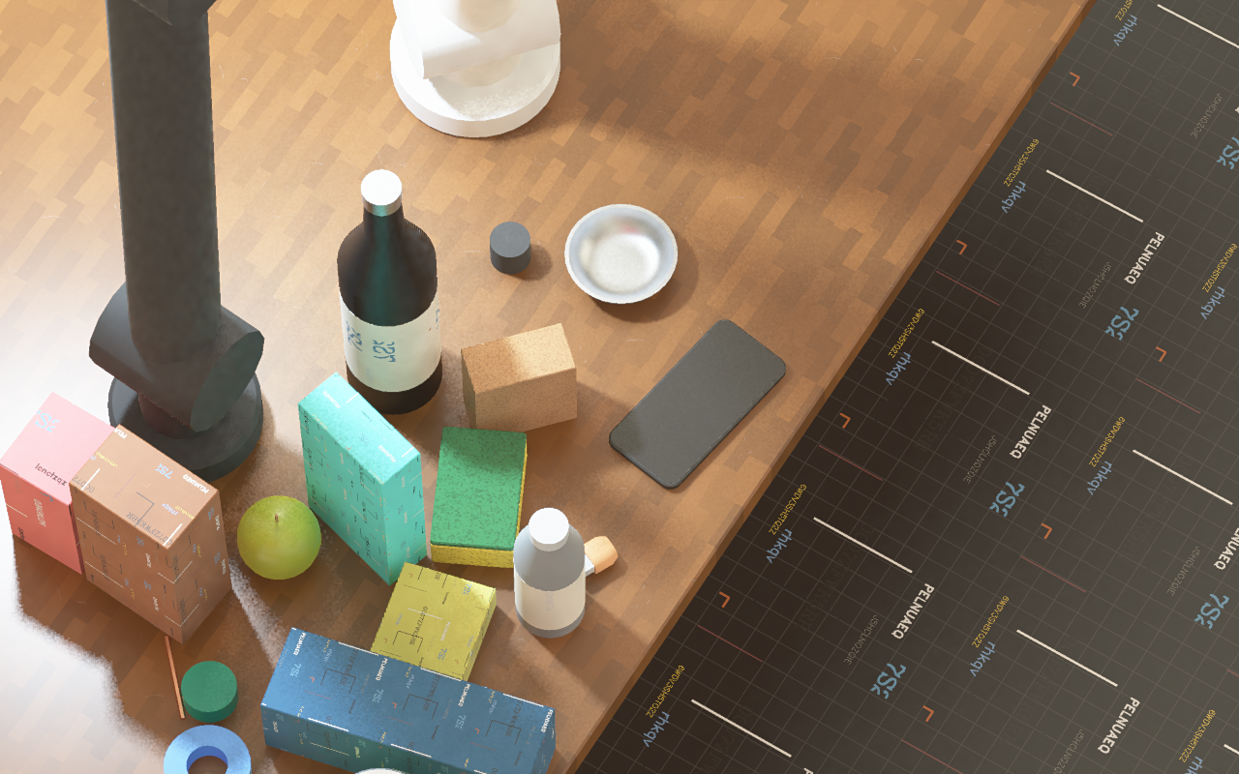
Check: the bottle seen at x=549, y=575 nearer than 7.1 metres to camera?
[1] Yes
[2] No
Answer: 1
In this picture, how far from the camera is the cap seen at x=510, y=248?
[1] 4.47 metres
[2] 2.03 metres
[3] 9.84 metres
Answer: 1
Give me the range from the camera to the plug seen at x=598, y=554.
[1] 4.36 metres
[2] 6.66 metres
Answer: 1
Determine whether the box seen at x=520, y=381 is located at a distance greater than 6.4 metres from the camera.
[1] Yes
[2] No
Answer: 2
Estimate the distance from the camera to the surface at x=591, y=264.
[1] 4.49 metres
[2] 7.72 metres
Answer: 1
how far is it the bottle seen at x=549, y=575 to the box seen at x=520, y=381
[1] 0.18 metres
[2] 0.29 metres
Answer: 1
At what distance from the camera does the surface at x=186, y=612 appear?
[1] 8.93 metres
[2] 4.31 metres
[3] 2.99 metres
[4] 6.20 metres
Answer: 2
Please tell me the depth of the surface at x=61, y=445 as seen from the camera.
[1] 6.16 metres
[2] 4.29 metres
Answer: 2
